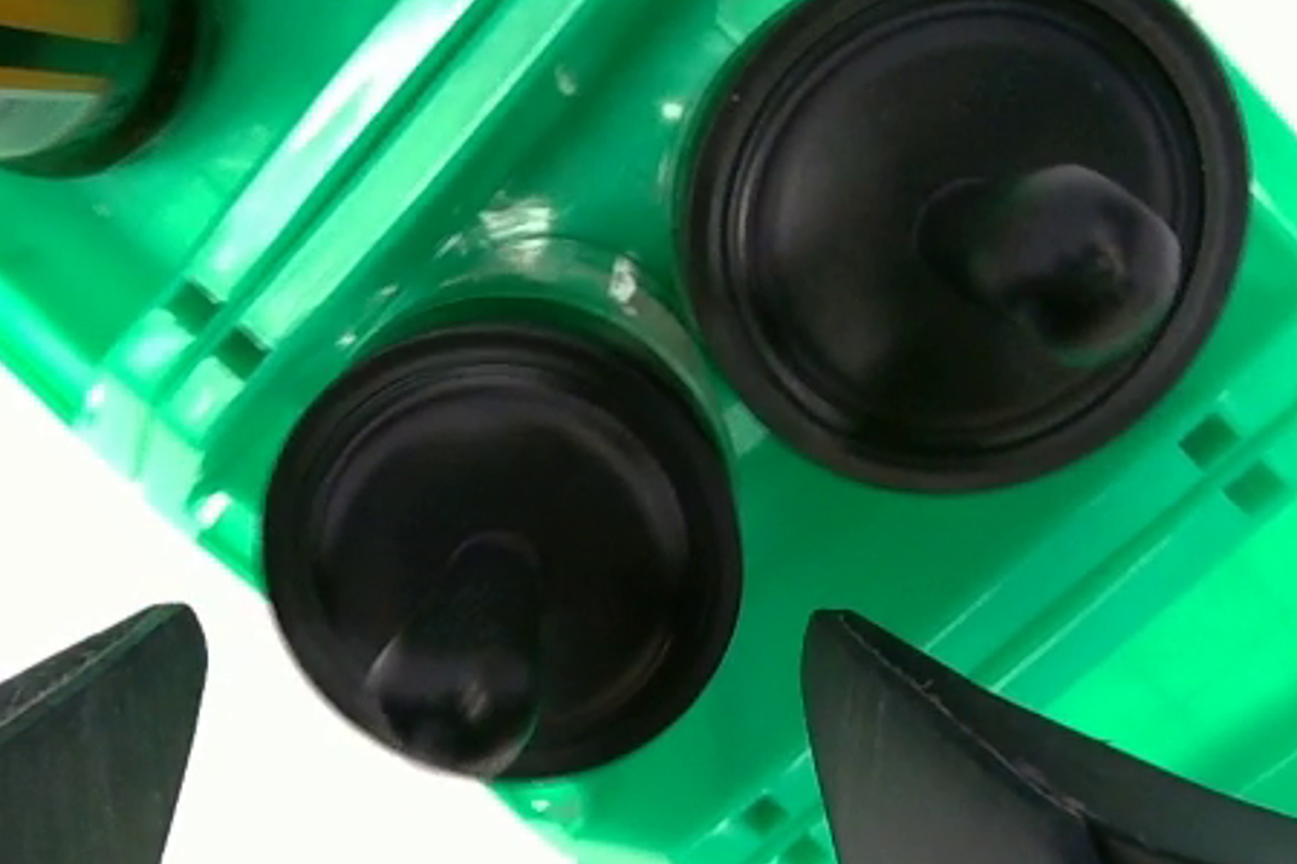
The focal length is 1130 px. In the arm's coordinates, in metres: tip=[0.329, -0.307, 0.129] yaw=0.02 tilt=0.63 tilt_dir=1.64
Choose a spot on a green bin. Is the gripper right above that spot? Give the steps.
Green bin: at (1278, 570)
Where the gripper would land: (502, 629)
Offset right in the picture ~ 0.161 m
Offset up in the picture ~ -0.022 m, after correcting for the viewing angle (in raw pixels, the point is above the landing spot)
Picture right, in the arm's axes = (cos(yaw), sin(yaw)) = (cos(0.02), sin(0.02)) = (1.000, 0.020)
Picture up, in the arm's axes = (-sin(yaw), cos(yaw)) = (-0.020, 1.000)
Move = offset right * picture right + offset up * picture up = 0.161 * (1.000, 0.020) + (-0.022) * (-0.020, 1.000) = (0.161, -0.019) m
Target = tip + move = (0.329, -0.307) + (0.161, -0.019) = (0.490, -0.326) m
Length of the move = sqrt(0.161**2 + (-0.019)**2) = 0.162 m
Lined up (within 0.02 m)? 0.162 >= 0.02, so no
